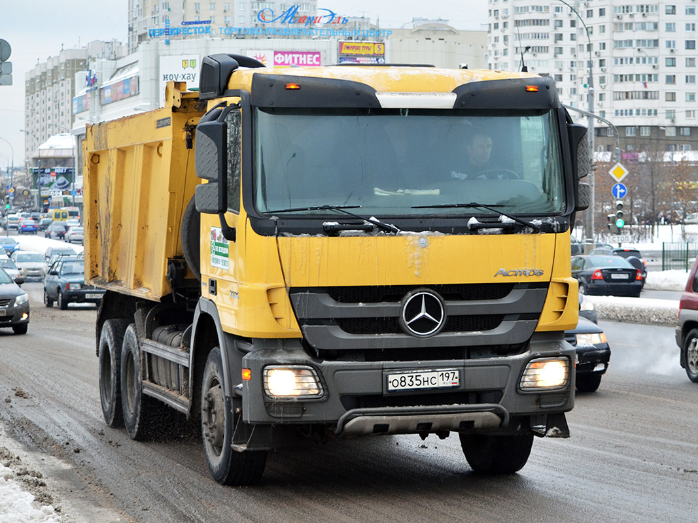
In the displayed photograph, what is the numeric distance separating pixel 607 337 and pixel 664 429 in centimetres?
1120

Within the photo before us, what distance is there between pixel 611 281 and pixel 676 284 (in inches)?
301

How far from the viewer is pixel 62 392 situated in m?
13.1

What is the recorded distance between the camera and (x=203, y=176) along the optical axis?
7010 mm

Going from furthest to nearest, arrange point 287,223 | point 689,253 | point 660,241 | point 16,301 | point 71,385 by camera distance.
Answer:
1. point 660,241
2. point 689,253
3. point 16,301
4. point 71,385
5. point 287,223

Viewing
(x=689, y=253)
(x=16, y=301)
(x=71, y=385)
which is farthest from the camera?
(x=689, y=253)

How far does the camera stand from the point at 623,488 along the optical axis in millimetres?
7257

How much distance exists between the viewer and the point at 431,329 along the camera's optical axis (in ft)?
21.9

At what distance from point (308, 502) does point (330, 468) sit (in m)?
1.29

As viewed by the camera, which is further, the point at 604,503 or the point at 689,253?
the point at 689,253

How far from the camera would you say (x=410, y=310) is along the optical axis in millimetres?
6658

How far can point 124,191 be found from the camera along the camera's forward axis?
10.3m

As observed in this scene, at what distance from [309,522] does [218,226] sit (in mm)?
2070

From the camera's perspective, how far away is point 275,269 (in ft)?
21.5

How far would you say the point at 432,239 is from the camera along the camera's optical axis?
6.63 m

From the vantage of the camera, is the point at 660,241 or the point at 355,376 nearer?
the point at 355,376

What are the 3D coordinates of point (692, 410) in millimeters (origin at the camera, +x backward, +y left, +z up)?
(-11460, -3614, -1573)

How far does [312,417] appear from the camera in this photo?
21.8ft

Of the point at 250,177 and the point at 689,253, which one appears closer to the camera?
the point at 250,177

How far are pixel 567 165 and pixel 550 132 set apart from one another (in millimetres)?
245

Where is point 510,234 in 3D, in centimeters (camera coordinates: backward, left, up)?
(-677, -100, 17)

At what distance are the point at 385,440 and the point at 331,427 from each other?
2796 millimetres

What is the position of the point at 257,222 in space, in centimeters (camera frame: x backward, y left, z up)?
(-656, 55, 23)
